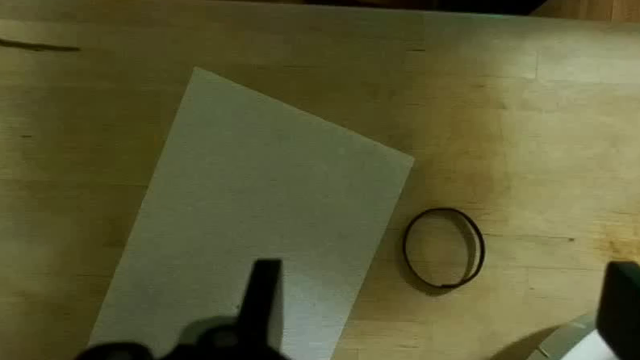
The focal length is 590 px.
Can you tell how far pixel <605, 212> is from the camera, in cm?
Its depth is about 44.4 cm.
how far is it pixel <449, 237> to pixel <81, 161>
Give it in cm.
Straight line: 28.2 cm.
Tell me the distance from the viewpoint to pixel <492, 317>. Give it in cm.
The depth is 44.6 cm.
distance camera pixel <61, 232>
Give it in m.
Approximately 0.448 m.
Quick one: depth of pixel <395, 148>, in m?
Its depth is about 0.443 m.
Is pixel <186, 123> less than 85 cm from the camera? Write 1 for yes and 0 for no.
1
